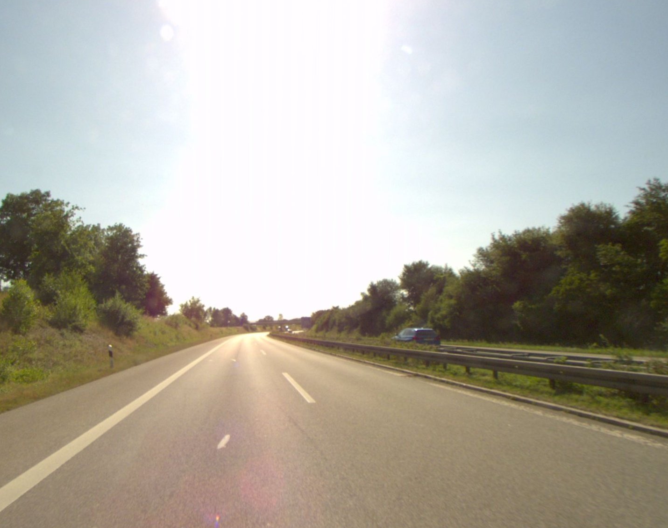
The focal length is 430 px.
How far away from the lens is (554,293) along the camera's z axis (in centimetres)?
3446

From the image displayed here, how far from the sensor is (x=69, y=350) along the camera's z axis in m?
19.7

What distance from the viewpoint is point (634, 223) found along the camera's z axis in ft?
108

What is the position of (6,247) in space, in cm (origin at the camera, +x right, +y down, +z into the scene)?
(-3133, -197, 3577)

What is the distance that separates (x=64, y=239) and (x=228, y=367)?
25.0 m

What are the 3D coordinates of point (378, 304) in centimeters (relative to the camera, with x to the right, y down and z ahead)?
(706, 775, 8128)

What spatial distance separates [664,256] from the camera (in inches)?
1112

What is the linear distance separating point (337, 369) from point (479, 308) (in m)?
30.1

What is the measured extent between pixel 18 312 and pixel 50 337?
2.01m

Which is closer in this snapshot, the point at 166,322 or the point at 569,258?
the point at 569,258

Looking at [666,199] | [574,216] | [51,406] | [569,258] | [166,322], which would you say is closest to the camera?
[51,406]

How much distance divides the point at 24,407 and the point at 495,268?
39821mm

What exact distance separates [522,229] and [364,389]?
35204mm

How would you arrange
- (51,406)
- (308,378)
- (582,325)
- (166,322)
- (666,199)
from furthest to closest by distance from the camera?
(166,322) > (582,325) > (666,199) > (308,378) > (51,406)

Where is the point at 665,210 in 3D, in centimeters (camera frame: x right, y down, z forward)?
(1839, -260, 3030)

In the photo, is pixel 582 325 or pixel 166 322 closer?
pixel 582 325

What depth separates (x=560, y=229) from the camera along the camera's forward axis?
3791 centimetres

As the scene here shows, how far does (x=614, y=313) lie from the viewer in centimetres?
3030

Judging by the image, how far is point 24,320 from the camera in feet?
60.2

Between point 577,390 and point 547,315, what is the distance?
27.7 m

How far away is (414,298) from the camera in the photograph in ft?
213

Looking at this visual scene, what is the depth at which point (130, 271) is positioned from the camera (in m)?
45.6

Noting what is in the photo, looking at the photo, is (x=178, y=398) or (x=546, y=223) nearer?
(x=178, y=398)
